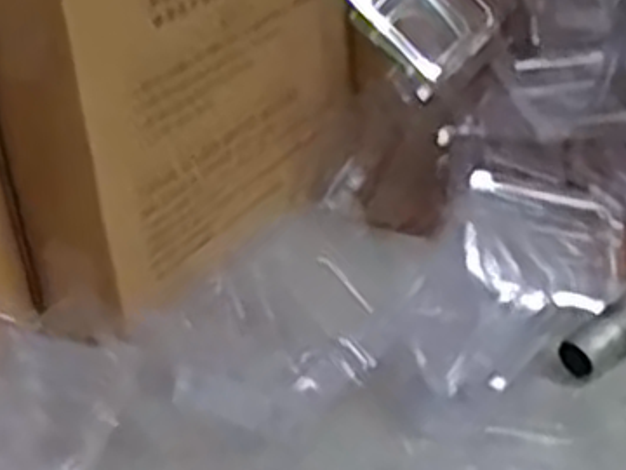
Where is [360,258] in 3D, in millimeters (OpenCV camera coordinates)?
(28, 14, 717)

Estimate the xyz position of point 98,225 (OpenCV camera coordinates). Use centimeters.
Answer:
(-12.5, -0.6, 67.3)

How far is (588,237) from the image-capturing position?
0.714m

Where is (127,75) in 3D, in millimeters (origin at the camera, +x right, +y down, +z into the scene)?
(-107, -92, 667)

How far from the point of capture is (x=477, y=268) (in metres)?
0.652

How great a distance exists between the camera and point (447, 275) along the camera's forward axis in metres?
0.649

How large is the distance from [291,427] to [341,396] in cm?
3.5

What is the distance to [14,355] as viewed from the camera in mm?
571

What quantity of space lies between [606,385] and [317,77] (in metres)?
0.314

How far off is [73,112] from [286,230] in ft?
0.732

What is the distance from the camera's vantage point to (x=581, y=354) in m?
0.634

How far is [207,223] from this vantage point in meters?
0.757

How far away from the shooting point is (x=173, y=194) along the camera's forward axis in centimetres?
72.4

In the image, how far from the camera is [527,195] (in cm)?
70.8

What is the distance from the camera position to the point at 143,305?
70.1 cm

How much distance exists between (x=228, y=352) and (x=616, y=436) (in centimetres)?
20.8

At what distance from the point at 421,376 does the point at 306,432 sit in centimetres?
7.7
